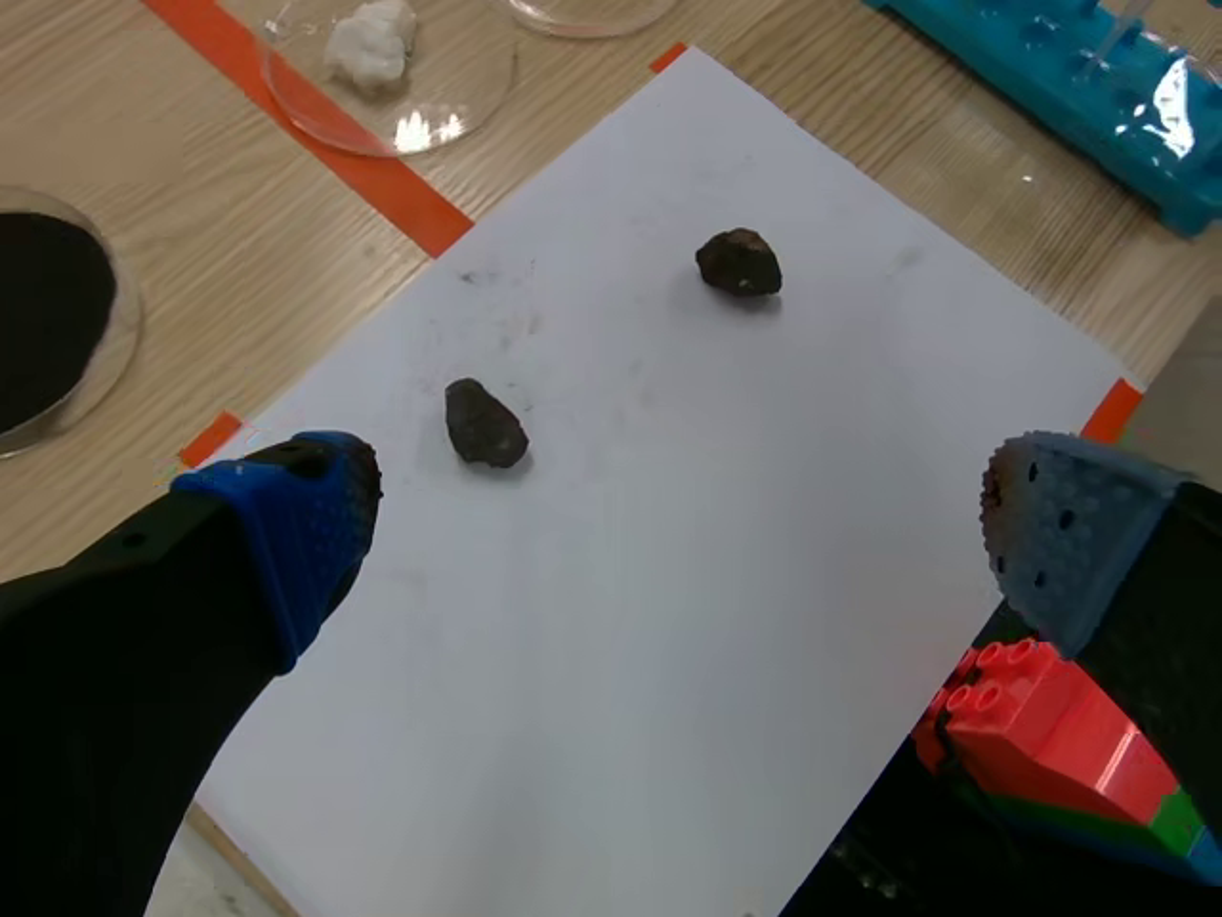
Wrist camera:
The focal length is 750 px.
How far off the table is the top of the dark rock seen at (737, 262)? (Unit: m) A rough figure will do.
0.02 m
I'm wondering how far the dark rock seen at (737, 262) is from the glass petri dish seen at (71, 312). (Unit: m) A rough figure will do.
0.21 m
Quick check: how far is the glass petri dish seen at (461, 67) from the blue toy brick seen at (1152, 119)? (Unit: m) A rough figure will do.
0.26 m
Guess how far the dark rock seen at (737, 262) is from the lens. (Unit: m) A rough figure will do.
0.24 m
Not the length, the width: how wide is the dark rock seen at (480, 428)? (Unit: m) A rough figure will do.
0.02 m
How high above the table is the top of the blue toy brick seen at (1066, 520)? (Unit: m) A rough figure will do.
0.15 m
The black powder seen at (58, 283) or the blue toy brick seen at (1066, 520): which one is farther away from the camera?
The black powder
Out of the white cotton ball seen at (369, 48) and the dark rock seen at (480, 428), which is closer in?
The dark rock
